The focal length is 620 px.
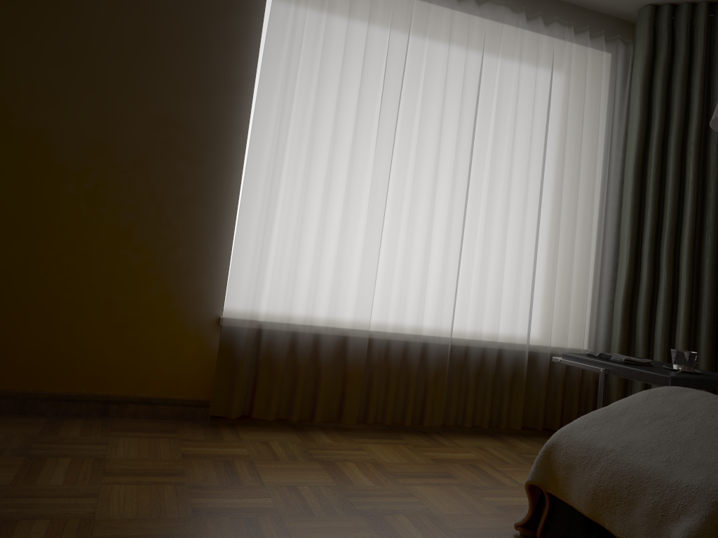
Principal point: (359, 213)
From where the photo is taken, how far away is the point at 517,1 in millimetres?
3520

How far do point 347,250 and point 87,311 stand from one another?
1197 millimetres

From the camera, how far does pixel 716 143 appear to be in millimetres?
3316

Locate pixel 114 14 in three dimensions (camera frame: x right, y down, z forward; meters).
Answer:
(-1.11, -0.90, 2.81)

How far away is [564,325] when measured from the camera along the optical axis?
3388 millimetres

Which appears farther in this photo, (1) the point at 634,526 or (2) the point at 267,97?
(2) the point at 267,97

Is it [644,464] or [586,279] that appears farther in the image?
[586,279]

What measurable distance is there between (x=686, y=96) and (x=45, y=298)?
3.43 meters

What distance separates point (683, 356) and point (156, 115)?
8.09 ft

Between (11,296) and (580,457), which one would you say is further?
(11,296)

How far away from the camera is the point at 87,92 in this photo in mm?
2752

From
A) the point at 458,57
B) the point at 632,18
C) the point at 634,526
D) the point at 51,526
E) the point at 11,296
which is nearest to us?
the point at 634,526

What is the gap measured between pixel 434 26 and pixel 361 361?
175cm

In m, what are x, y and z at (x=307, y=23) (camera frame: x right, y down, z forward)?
(-0.25, -0.93, 3.02)

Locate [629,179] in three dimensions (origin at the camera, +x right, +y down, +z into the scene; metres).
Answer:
(1.53, -0.19, 3.50)

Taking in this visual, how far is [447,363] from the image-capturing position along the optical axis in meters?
3.15

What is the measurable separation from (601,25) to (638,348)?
1.89m

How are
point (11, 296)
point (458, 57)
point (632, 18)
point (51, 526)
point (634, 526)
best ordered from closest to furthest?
point (634, 526) < point (51, 526) < point (11, 296) < point (458, 57) < point (632, 18)

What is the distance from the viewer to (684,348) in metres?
3.22

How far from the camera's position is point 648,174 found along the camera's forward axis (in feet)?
11.4

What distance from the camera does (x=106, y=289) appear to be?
108 inches

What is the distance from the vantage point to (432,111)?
127 inches

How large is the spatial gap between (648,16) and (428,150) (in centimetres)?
156
